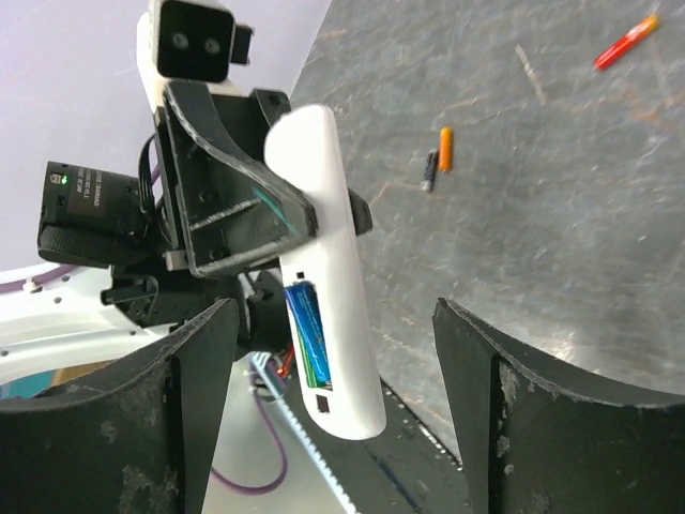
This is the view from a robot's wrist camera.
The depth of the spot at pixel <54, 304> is 32.1cm.
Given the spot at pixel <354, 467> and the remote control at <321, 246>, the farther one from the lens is the spot at pixel <354, 467>.
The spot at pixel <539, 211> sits 33.3cm from the camera.
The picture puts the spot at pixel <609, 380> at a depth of 7.8cm.
